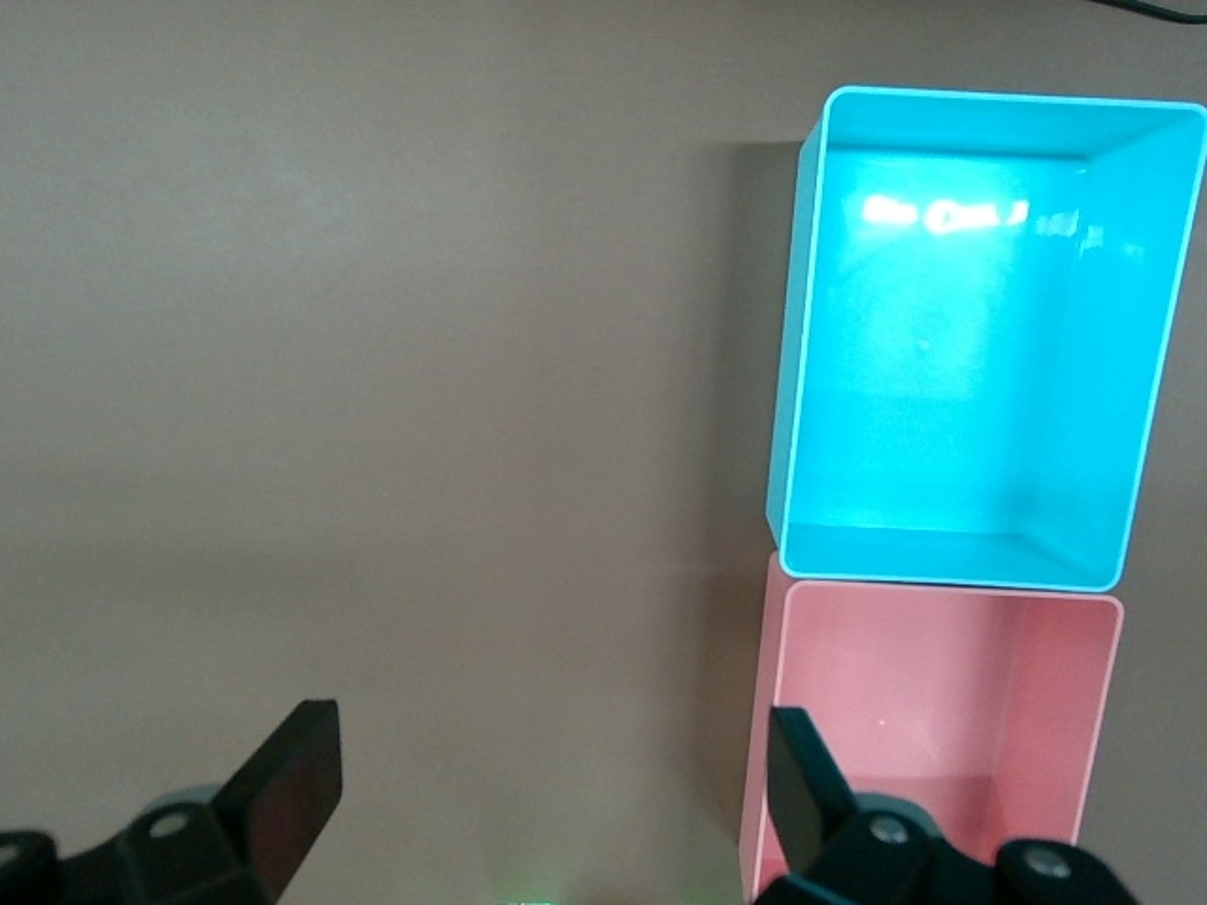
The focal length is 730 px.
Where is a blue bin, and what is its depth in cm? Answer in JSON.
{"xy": [991, 244], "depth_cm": 56.1}
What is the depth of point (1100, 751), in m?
0.638
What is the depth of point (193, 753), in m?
0.654
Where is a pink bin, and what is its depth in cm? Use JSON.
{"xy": [953, 698], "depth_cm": 63.2}
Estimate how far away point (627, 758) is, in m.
0.649
